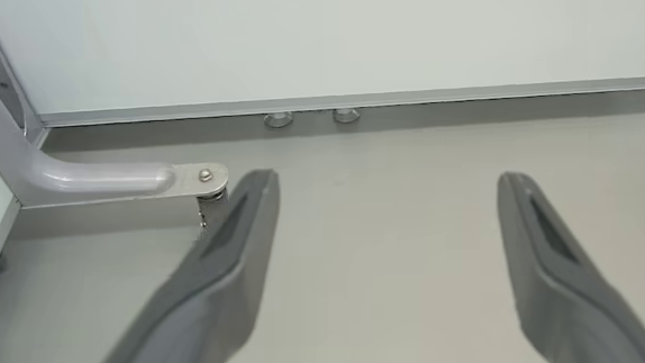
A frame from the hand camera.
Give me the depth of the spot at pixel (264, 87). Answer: about 70.1 centimetres
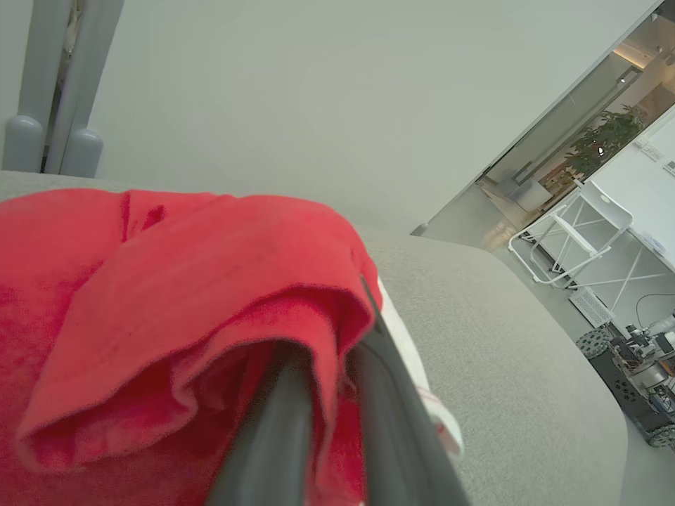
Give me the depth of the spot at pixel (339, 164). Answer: about 76.8 centimetres
